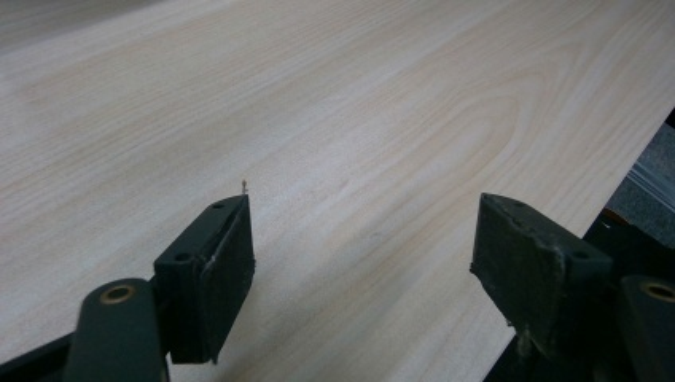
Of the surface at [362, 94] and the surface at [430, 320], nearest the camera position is the surface at [430, 320].
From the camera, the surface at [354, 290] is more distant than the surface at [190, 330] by 0.054 meters.
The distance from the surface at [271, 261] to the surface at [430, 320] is 0.058 meters.
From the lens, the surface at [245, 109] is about 0.145 meters away.
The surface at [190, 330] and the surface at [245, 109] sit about 0.101 meters from each other.
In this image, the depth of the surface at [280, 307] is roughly 0.111 meters.
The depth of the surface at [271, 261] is 0.118 meters.
